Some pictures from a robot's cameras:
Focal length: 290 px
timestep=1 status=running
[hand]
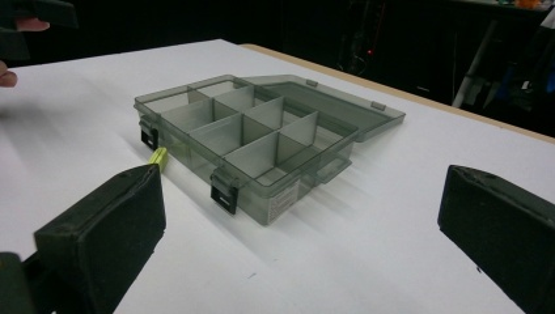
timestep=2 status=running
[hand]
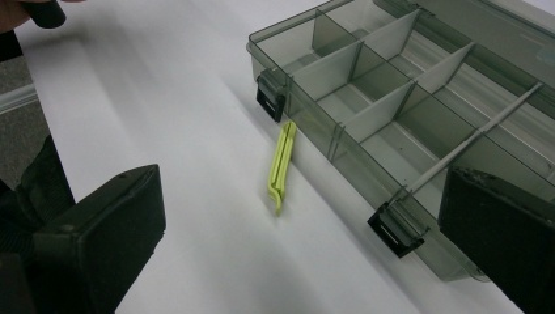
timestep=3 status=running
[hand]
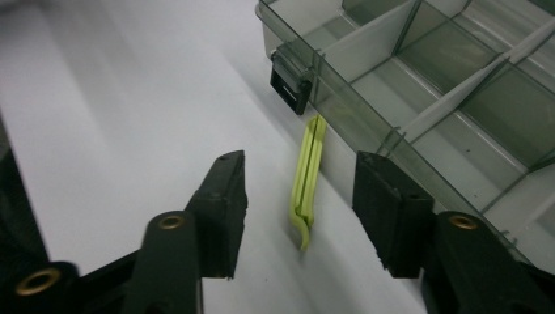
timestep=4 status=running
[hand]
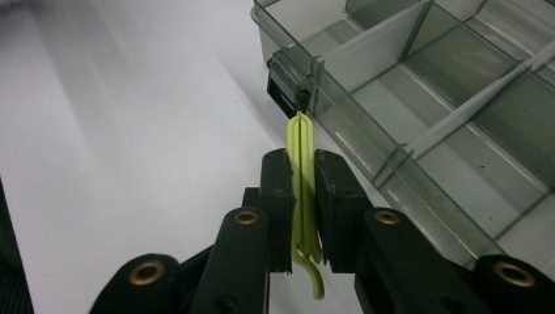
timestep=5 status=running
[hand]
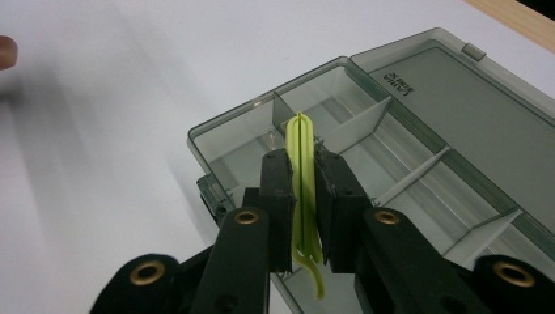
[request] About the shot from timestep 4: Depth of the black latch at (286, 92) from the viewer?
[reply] 12.9 cm
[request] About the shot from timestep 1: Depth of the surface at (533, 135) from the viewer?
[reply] 39.5 cm
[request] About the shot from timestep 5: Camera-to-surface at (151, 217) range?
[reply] 18.6 cm
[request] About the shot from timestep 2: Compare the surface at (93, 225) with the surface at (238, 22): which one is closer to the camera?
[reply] the surface at (93, 225)
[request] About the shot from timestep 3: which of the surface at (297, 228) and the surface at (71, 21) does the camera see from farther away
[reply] the surface at (71, 21)
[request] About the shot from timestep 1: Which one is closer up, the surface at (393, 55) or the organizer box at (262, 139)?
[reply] the organizer box at (262, 139)
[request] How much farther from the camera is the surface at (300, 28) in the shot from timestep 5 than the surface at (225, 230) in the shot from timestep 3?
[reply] 21.8 cm
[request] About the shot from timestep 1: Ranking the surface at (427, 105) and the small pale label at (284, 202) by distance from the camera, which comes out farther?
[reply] the surface at (427, 105)
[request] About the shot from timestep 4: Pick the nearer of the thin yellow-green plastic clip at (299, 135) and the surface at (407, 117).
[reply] the thin yellow-green plastic clip at (299, 135)
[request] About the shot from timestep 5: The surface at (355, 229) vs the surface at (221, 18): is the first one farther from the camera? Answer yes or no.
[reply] no
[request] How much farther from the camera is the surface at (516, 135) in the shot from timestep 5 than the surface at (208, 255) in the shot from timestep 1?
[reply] 3.0 cm
